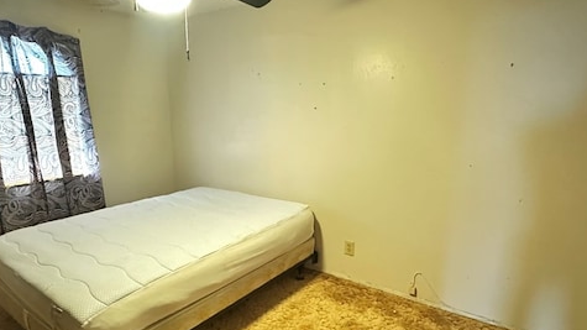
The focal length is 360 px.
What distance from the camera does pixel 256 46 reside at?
3.14 m

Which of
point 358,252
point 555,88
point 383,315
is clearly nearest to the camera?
point 555,88

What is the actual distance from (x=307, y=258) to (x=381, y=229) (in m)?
0.65

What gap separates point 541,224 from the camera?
6.89 ft

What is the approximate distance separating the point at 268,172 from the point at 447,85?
161 cm

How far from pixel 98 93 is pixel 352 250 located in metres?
2.65

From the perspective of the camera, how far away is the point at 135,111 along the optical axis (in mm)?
3594

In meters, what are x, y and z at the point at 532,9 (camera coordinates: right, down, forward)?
(1.30, -0.85, 2.04)

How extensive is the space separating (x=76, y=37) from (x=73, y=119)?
2.25 feet

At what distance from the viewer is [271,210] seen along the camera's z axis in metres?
2.75

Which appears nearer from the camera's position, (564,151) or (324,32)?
(564,151)

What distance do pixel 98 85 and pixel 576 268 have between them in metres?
3.82

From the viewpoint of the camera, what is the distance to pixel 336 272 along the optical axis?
2.95 metres

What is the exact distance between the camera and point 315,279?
2.89 meters

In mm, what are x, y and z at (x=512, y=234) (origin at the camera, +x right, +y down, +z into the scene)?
(1331, 425, 2190)

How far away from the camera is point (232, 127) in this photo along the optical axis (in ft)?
11.2

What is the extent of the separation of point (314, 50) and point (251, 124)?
87cm

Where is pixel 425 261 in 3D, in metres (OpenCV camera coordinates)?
(0.93, 0.68, 2.51)

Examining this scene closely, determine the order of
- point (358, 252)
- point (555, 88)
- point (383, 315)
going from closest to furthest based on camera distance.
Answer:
1. point (555, 88)
2. point (383, 315)
3. point (358, 252)

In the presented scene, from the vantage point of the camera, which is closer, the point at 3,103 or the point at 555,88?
the point at 555,88

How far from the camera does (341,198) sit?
2837mm

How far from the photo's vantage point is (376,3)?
2521 millimetres
